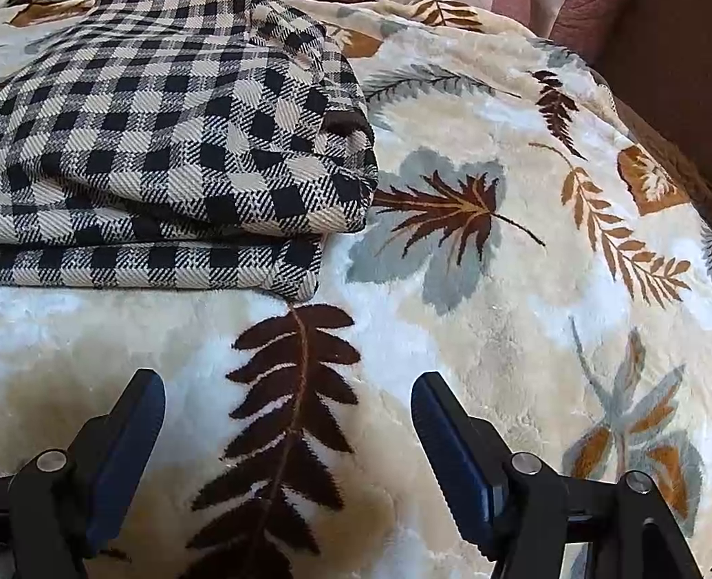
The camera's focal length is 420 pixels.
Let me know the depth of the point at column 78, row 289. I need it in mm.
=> ~159 mm
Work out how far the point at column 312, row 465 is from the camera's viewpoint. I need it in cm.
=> ~14 cm
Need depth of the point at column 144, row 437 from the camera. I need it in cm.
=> ~9 cm
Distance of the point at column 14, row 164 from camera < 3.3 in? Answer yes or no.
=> no
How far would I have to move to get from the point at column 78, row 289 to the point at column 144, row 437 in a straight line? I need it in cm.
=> ~11 cm
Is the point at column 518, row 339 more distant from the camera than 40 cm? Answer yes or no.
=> no
